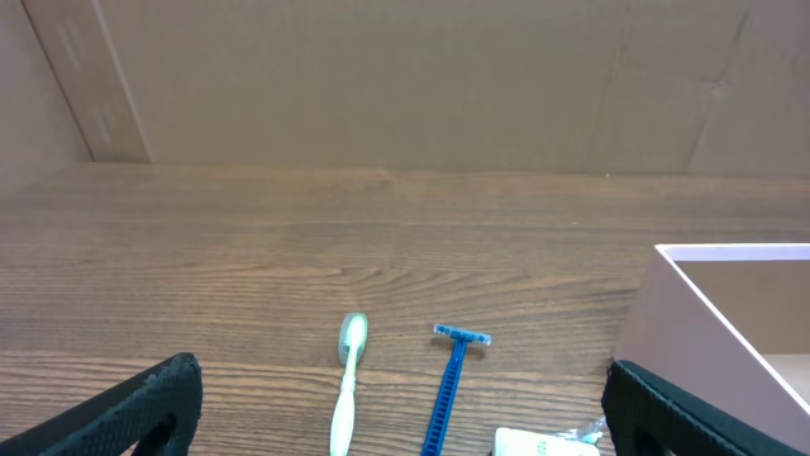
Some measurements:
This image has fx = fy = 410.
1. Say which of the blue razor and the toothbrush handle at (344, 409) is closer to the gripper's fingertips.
toothbrush handle
